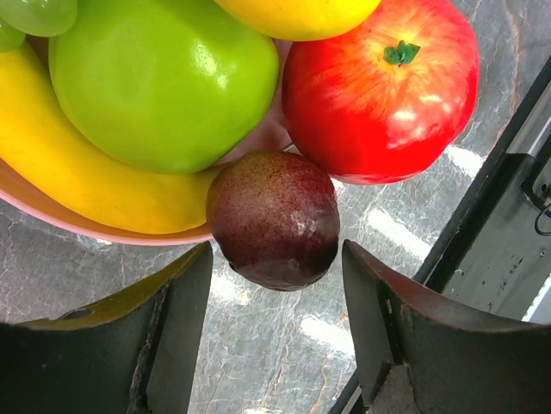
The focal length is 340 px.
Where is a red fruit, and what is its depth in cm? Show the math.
Position in the image: (374, 116)
Edge pixels: (293, 138), (477, 49)
Apparent size = sqrt((477 - 293)**2 + (138 - 49)**2) = 204 px
Real size ~ 7.2 cm
Depth = focal length * real size / apparent size = 340 * 7.2 / 204 = 12.0 cm
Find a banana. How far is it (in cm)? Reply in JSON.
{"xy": [115, 194], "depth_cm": 13.6}
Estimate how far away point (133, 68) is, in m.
0.096
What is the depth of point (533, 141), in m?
0.284
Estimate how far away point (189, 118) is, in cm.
11.0
